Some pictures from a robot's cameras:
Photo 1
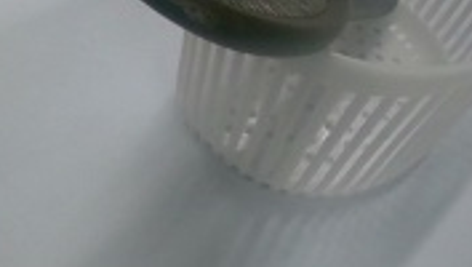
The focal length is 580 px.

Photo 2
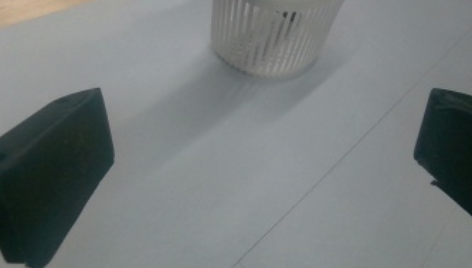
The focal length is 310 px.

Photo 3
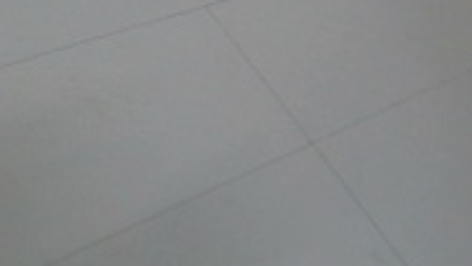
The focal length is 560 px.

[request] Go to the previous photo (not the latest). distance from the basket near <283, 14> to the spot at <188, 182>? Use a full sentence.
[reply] The distance of the basket near <283, 14> from the spot at <188, 182> is about 14.7 cm.
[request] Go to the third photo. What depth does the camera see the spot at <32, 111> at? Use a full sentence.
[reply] The spot at <32, 111> appears at a camera distance of 22.9 cm.
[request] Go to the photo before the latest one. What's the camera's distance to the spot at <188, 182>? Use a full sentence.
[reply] The spot at <188, 182> lies at roughly 23.2 cm from the camera.
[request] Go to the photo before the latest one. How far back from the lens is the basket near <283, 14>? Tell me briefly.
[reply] The camera depth at the basket near <283, 14> is 23.6 cm.
